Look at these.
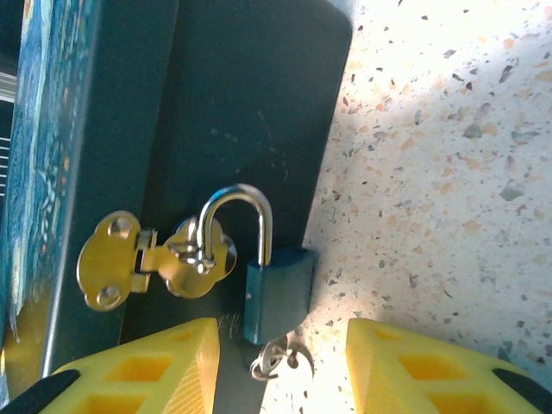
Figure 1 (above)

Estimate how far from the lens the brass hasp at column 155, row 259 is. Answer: 7.9 cm
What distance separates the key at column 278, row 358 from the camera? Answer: 12.1 cm
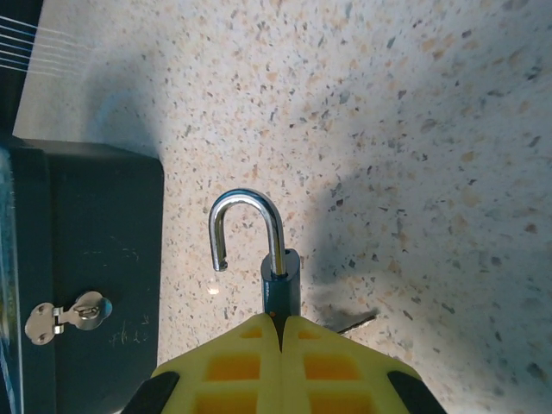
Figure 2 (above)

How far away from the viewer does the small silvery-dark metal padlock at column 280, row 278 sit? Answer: 9.7 cm
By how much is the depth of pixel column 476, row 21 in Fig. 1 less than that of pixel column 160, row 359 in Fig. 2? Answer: 14.2 cm
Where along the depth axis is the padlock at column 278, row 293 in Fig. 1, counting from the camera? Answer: 10.2 cm
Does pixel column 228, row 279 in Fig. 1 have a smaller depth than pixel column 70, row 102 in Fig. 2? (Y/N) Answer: Y
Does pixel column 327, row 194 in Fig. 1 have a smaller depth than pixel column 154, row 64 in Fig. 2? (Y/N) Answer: Y
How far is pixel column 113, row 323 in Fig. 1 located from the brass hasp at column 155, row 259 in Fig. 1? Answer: 1.7 cm
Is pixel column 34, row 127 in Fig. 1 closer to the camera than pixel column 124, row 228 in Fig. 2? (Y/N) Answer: Y
